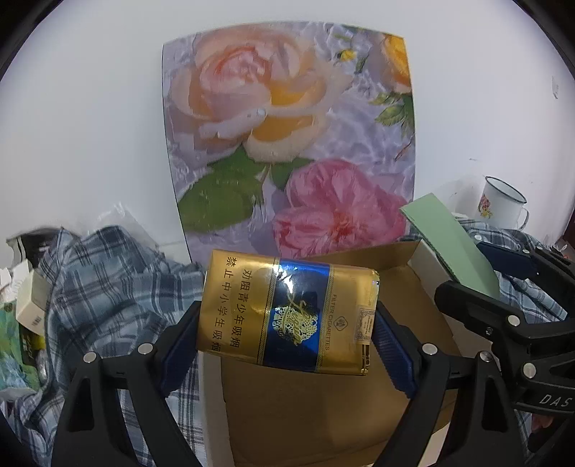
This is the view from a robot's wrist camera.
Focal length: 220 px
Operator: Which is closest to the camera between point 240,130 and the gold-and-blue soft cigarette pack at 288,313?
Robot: The gold-and-blue soft cigarette pack at 288,313.
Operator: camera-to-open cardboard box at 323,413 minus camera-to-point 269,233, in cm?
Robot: -12.2 centimetres.
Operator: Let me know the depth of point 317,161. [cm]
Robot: 22.5 centimetres.
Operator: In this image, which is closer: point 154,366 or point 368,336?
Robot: Point 154,366.
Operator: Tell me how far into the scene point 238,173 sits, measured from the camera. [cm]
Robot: 22.3 centimetres.
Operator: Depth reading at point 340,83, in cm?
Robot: 18.9 centimetres.
